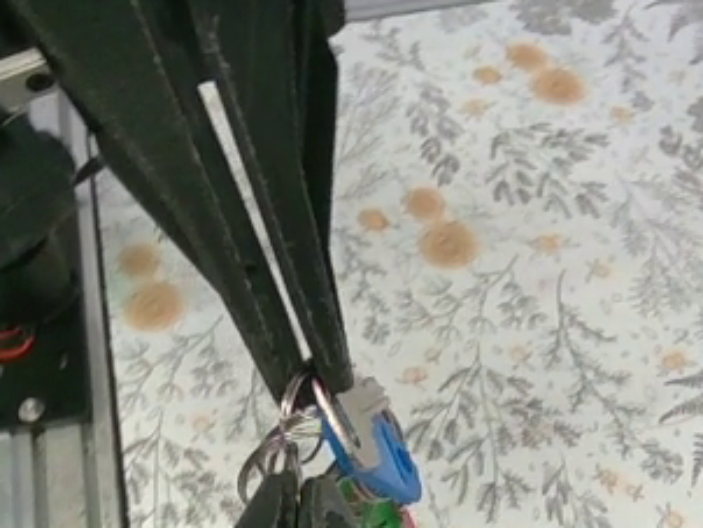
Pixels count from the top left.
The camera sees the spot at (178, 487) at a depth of 517 mm.
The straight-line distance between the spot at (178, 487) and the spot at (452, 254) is 242 mm.
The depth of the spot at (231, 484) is 518 mm.
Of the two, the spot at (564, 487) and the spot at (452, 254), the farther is the spot at (452, 254).
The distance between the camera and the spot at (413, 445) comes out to 536 mm.
